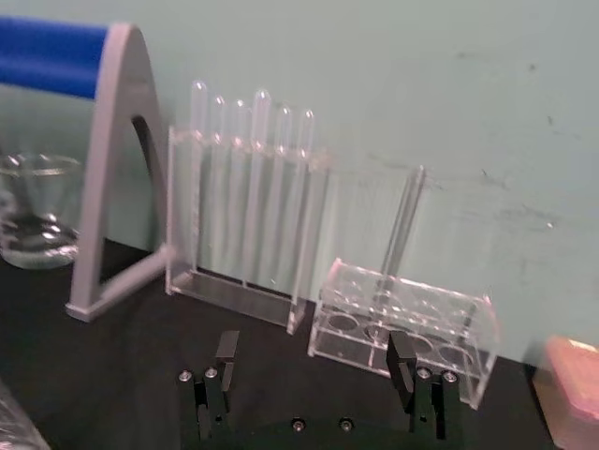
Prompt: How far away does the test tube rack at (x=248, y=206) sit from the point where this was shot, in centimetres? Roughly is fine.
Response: 44 cm.

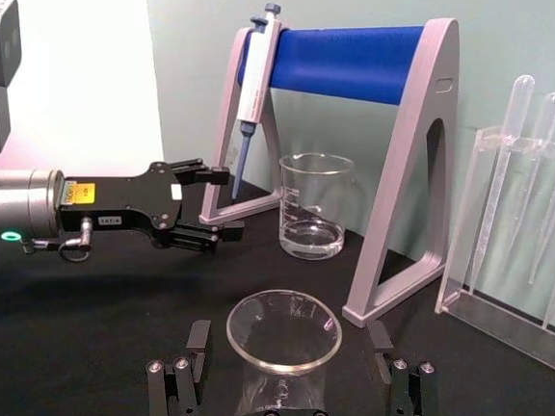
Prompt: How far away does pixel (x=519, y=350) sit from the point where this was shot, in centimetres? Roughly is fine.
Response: 34 cm.

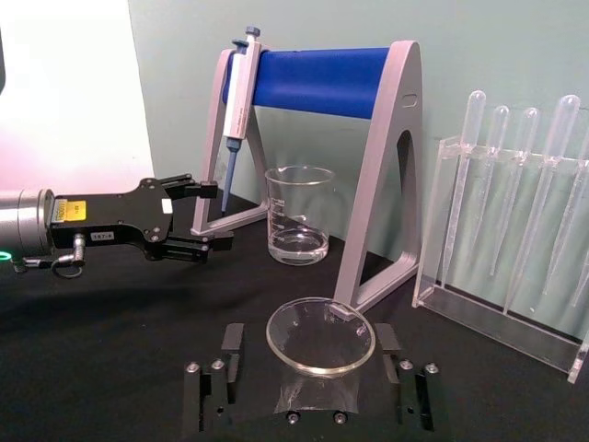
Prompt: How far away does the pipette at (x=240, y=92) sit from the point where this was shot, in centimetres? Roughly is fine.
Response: 46 cm.

